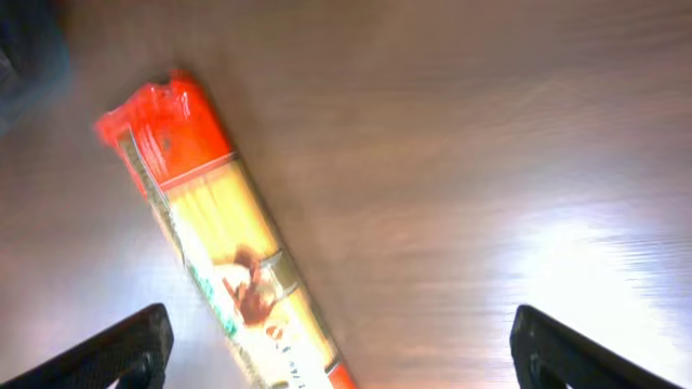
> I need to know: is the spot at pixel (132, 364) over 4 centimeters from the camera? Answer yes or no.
Yes.
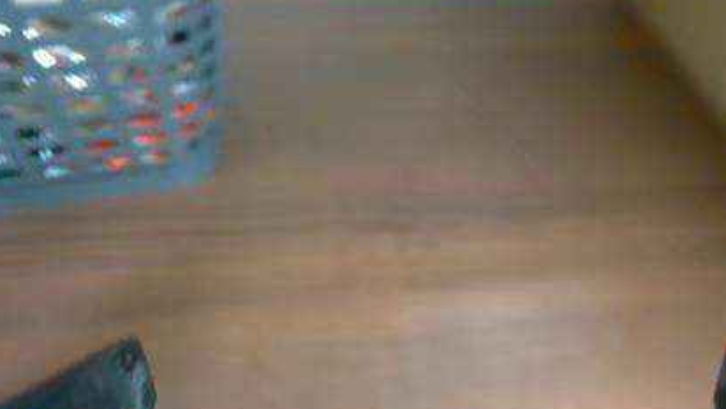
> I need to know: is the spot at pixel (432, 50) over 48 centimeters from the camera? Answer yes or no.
Yes.
